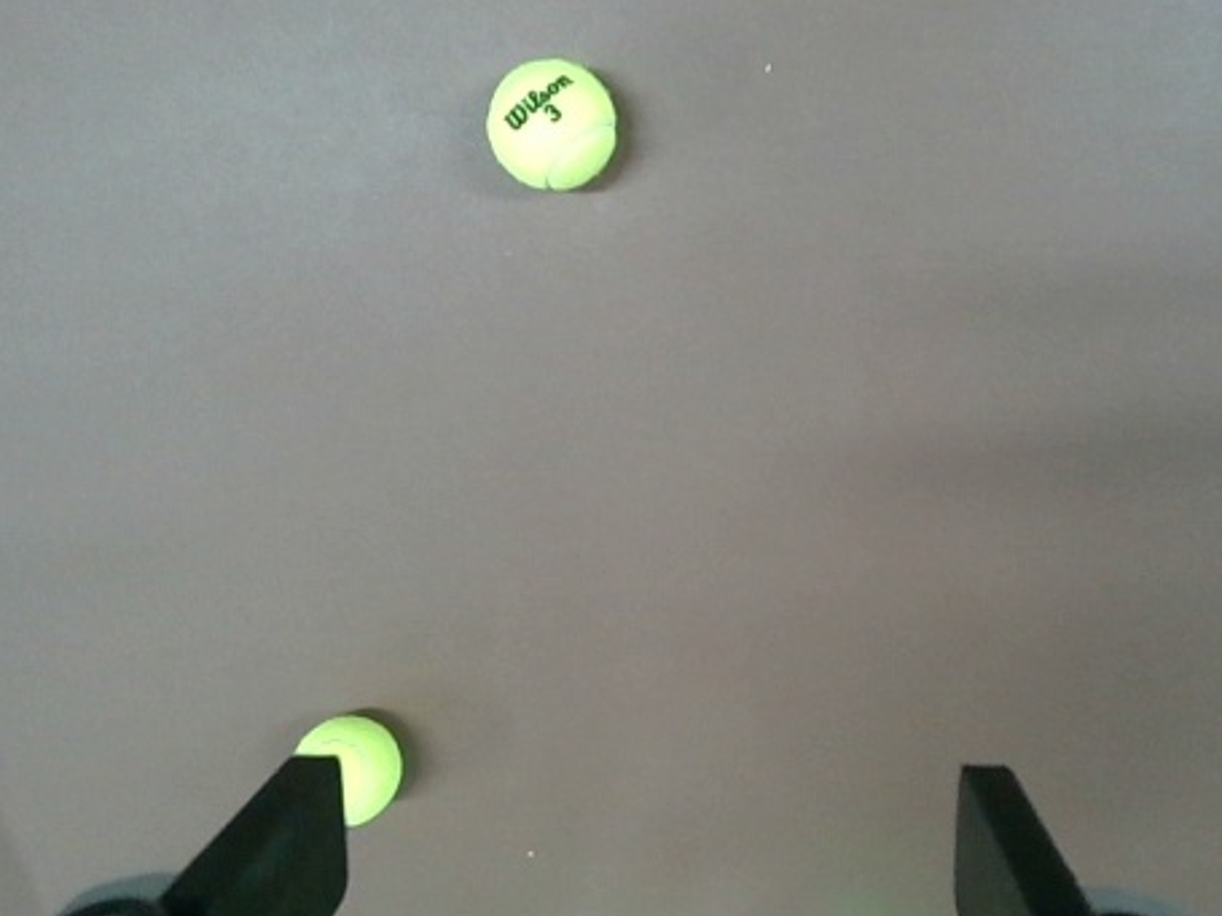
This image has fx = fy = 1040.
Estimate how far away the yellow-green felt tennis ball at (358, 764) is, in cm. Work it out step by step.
True span: about 6.4 cm
Opposite edges: (328, 721), (387, 805)
Apparent span = sqrt((387 - 328)^2 + (805 - 721)^2) = 103 px
Distance from the camera = focal length * true span / apparent span = 1040 * 6.4 / 103 = 64.6 cm
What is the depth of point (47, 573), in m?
0.664
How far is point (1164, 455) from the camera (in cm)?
63.3
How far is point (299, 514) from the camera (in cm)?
65.2
